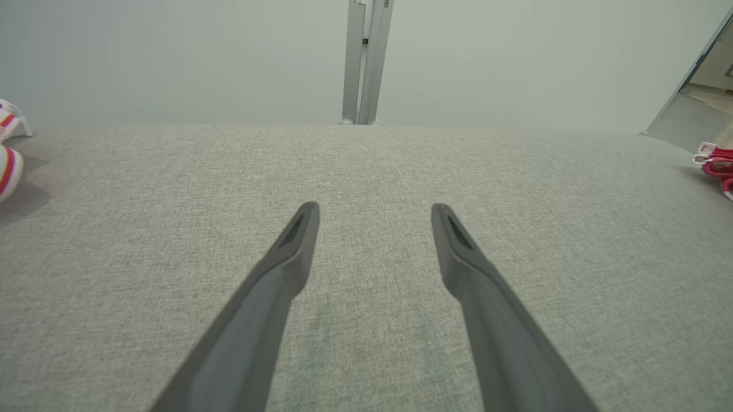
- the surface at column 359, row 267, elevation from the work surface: 0.0 cm
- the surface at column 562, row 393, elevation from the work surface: 7.6 cm
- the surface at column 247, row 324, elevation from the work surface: 6.5 cm
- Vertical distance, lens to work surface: 13.0 cm
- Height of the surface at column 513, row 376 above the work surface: 7.3 cm
